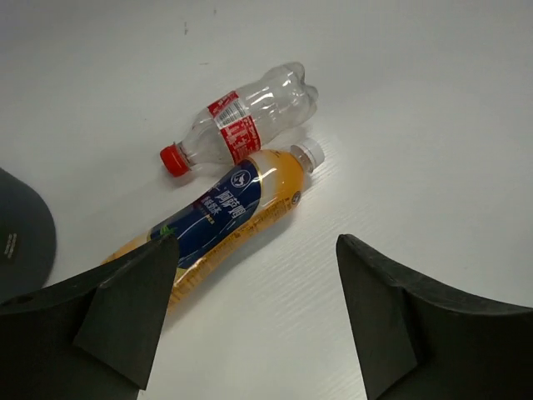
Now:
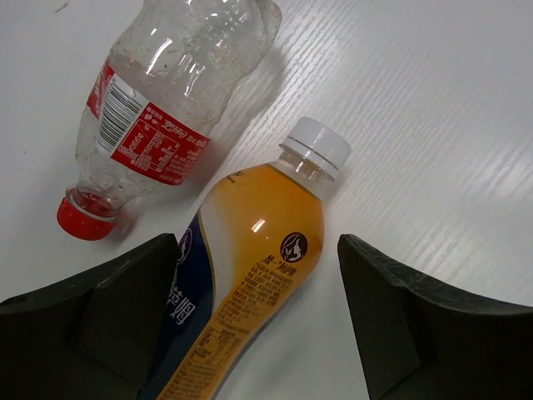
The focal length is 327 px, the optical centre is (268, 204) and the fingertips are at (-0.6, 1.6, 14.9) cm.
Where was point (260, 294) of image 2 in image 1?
[274, 214]
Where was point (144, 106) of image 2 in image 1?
[246, 115]
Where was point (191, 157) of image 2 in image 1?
[249, 151]
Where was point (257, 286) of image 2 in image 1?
[276, 210]
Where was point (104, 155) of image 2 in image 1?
[217, 127]
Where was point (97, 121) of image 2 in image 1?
[213, 115]
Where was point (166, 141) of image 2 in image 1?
[246, 135]
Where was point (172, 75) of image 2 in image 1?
[263, 109]
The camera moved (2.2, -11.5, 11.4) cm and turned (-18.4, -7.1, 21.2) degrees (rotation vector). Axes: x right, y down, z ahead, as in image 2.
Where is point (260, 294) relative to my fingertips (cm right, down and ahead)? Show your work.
Match in image 1: (274, 214)
Lens distortion: small
Corrected for the turn = (274, 214) rotated by (18.4, 7.1, -21.2) degrees = (299, 97)
Disparity in y = 97 - 294 = -197 px
Pixels from centre = 97 - 204 = -107 px
Depth = (focal length * move down - pixels from centre * move ahead) / disparity = (327 * (-11.5) - (-107) * 11.4) / (-197) = (-3760.5 - (-1219.8)) / (-197) = -2540.7 / (-197) = 12.9 cm
Right of the camera = (x - centre x) * depth / focal length = (260 - 268) * 12.9 / 327 = -0.3 cm
Down from the camera = (y - centre y) * depth / focal length = (294 - 204) * 12.9 / 327 = 3.6 cm
Offset = (right, down, depth) - fingertips = (-0.3, 3.6, 12.9) - (-0.6, 1.6, 14.9) = (0.3, 2.0, -2.0) cm
Between the fingers? maybe
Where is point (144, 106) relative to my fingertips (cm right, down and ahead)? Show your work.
Match in image 1: (246, 115)
Lens distortion: small
Corrected for the turn = (246, 115) rotated by (18.4, 7.1, -21.2) degrees = (229, 0)
Disparity in y = 0 - 106 = -106 px
Pixels from centre = 0 - 204 = -204 px
Depth = (focal length * move down - pixels from centre * move ahead) / disparity = (327 * (-11.5) - (-204) * 11.4) / (-106) = (-3760.5 - (-2325.6)) / (-106) = -1434.9 / (-106) = 13.5 cm
Right of the camera = (x - centre x) * depth / focal length = (144 - 268) * 13.5 / 327 = -5.1 cm
Down from the camera = (y - centre y) * depth / focal length = (106 - 204) * 13.5 / 327 = -4.0 cm
Offset = (right, down, depth) - fingertips = (-5.1, -4.0, 13.5) - (-0.6, 1.6, 14.9) = (-4.5, -5.6, -1.4) cm
Between the fingers? no
